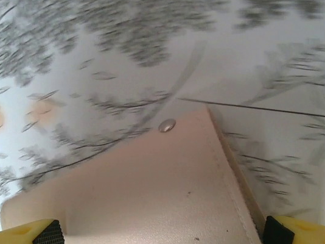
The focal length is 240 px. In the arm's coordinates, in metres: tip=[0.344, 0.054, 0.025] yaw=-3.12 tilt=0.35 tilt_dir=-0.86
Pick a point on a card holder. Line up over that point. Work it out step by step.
Card holder: pixel (147, 199)
Going straight down, the gripper lands at: (162, 228)
Offset right in the image ~ -0.007 m
Offset up in the image ~ 0.011 m
Image right, in the arm's axes = (cos(yaw), sin(yaw)) = (cos(-3.12), sin(-3.12)) = (-1.000, -0.022)
Image up, in the arm's axes = (-sin(yaw), cos(yaw)) = (0.022, -1.000)
Move = offset right * image right + offset up * image up = -0.007 * (-1.000, -0.022) + 0.011 * (0.022, -1.000) = (0.007, -0.011) m
Goal = tip + move = (0.344, 0.054) + (0.007, -0.011) = (0.351, 0.043) m
Distance to move = sqrt(0.007**2 + (-0.011)**2) = 0.013 m
Lined up already (within 0.02 m)? 0.013 < 0.02, so yes
